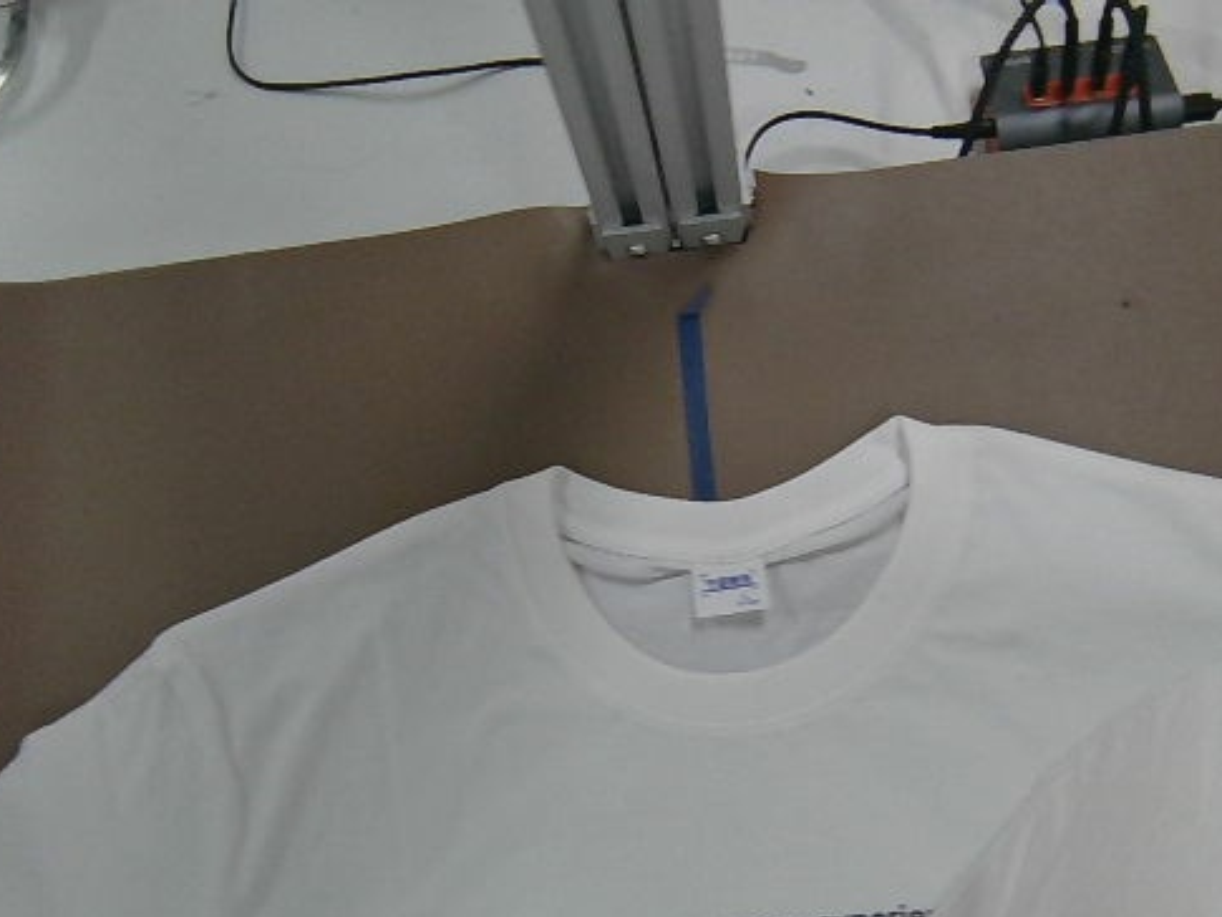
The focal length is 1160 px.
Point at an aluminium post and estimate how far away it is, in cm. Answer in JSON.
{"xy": [638, 124], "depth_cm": 43.2}
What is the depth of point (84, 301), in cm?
54.5
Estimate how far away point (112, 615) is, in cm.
50.8
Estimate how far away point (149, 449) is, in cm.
52.5
